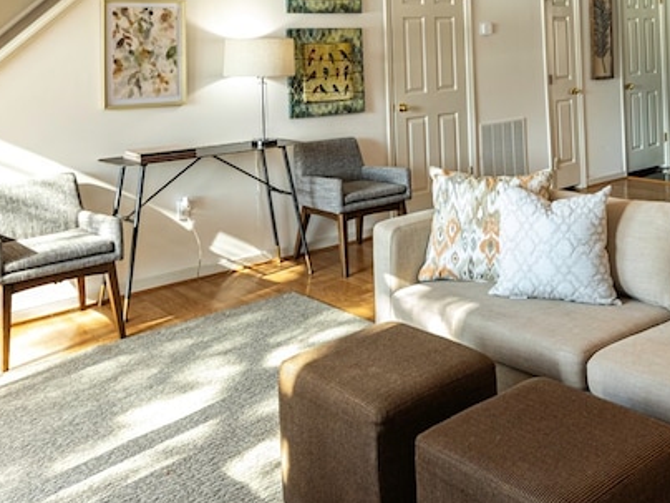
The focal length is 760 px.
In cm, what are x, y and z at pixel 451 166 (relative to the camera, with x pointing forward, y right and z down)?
(626, 98, -71)

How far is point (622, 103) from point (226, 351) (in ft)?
17.6

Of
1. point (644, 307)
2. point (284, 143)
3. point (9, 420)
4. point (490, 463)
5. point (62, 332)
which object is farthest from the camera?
point (284, 143)

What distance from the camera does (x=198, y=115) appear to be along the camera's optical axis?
16.2 feet

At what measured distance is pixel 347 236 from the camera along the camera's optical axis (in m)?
5.22

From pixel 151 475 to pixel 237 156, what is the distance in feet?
9.45

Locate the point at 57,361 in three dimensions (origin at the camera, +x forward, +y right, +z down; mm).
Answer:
(3728, -1297, 510)

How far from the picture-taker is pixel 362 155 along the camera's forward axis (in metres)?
5.69

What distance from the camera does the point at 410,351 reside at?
2213 mm

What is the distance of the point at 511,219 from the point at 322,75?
2880 millimetres

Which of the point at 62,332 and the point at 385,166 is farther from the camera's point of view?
the point at 385,166

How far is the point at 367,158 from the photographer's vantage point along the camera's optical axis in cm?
573

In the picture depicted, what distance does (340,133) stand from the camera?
18.2 ft

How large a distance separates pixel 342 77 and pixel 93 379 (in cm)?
291

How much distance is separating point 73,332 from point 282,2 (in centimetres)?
254

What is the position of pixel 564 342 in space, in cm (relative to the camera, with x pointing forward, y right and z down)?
(237, 73, 29)

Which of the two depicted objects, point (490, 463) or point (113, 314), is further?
point (113, 314)

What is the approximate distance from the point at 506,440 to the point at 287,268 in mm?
3530

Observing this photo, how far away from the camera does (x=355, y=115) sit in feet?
18.4

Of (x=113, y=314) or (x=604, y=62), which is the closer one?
(x=113, y=314)

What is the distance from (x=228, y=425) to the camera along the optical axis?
9.51ft

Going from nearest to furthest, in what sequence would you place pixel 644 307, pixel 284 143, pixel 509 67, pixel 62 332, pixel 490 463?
pixel 490 463
pixel 644 307
pixel 62 332
pixel 284 143
pixel 509 67

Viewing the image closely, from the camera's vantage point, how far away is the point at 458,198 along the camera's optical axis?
10.1 ft
